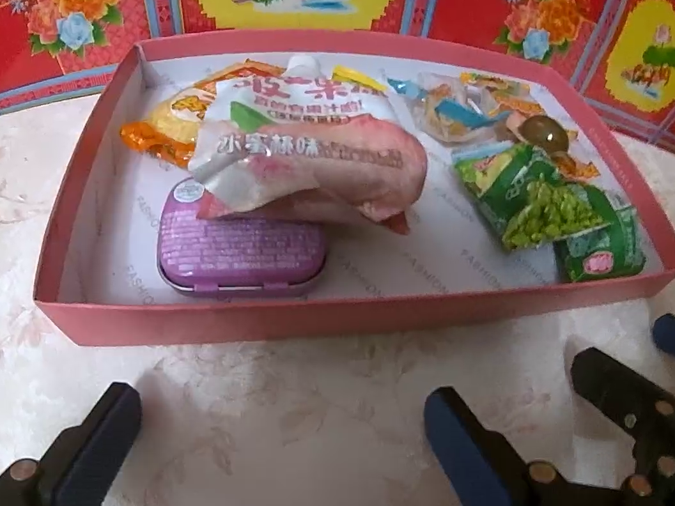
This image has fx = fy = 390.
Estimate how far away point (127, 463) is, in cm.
10.6
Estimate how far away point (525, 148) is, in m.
0.14
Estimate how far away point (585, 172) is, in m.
0.15
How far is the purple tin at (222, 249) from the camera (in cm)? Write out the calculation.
Real size: about 5.6 cm
Edges: (158, 225), (309, 282)
Apparent size = sqrt((309 - 158)^2 + (282 - 225)^2) = 161 px
Depth = focal length * real size / apparent size = 390 * 5.6 / 161 = 13.6 cm
